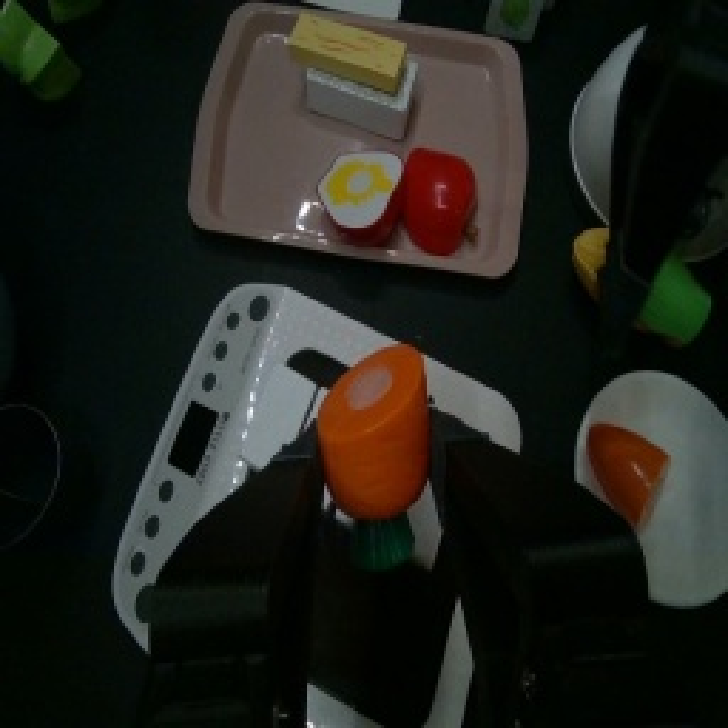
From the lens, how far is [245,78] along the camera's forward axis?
1.100 ft

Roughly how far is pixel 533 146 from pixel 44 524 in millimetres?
347

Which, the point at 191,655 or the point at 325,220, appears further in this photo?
the point at 325,220

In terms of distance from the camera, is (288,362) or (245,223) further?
(245,223)

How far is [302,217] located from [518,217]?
0.468 ft

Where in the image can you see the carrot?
(373, 436)

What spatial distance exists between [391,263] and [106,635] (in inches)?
8.63

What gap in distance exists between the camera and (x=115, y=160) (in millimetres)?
314

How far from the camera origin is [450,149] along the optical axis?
0.321 meters

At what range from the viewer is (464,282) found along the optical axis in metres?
0.287

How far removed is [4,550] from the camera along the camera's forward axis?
0.678 ft

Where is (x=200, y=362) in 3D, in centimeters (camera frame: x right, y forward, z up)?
(-8.9, 24.0, 0.2)

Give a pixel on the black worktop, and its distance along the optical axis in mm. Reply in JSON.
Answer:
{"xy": [115, 172], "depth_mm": 311}

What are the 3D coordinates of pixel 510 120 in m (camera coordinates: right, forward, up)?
(0.103, 0.316, 0.132)

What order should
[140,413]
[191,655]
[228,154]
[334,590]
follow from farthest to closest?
[228,154] > [140,413] > [334,590] > [191,655]

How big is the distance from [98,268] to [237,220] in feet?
0.305

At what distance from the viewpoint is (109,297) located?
0.928ft

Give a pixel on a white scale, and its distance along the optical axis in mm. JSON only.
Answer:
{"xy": [243, 427], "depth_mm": 223}

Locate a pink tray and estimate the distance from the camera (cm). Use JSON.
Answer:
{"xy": [254, 129], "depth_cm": 32.2}

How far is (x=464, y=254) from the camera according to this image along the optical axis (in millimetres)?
289

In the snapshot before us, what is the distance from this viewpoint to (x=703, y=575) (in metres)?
0.239
